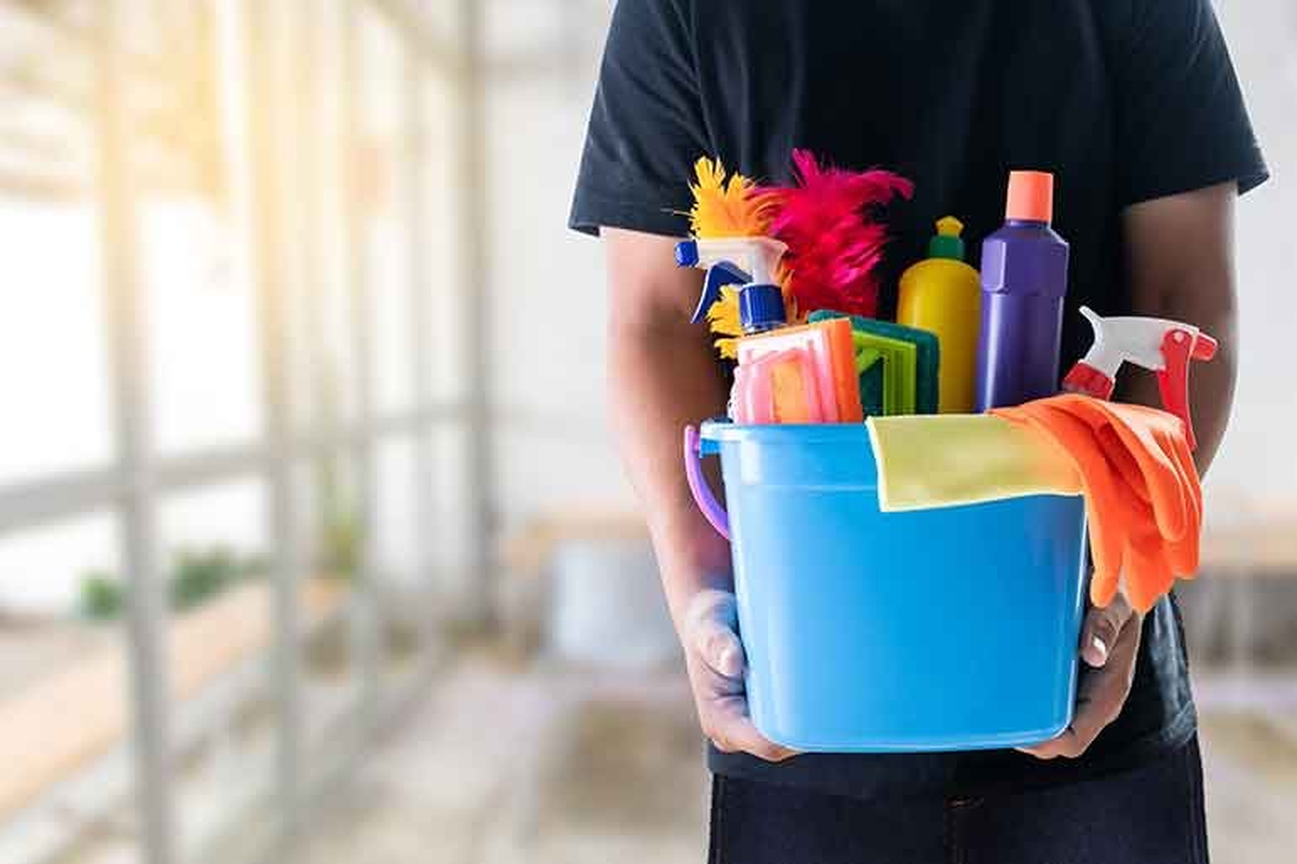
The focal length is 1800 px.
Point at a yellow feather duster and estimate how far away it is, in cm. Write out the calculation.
Location: (730, 221)
Endpoints: (718, 159), (735, 357)
Apparent size = sqrt((735 - 718)**2 + (357 - 159)**2) = 199 px
Real size ~ 15.0 cm
Distance = focal length * real size / apparent size = 1800 * 15.0 / 199 = 135.7 cm
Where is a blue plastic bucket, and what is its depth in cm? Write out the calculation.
Location: (891, 598)
Endpoints: (693, 484), (1073, 699)
Apparent size = sqrt((1073 - 693)**2 + (699 - 484)**2) = 437 px
Real size ~ 30.8 cm
Distance = focal length * real size / apparent size = 1800 * 30.8 / 437 = 126.9 cm
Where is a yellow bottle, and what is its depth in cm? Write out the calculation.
Location: (947, 312)
Endpoints: (937, 221), (959, 413)
Apparent size = sqrt((959 - 937)**2 + (413 - 221)**2) = 193 px
Real size ~ 14.0 cm
Distance = focal length * real size / apparent size = 1800 * 14.0 / 193 = 130.6 cm
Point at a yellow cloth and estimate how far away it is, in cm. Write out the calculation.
Location: (964, 462)
Endpoints: (875, 457), (1075, 467)
Apparent size = sqrt((1075 - 875)**2 + (467 - 457)**2) = 200 px
Real size ~ 13.1 cm
Distance = focal length * real size / apparent size = 1800 * 13.1 / 200 = 117.9 cm
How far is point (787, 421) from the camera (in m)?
1.240
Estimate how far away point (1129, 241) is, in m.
1.560
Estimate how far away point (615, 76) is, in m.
1.629
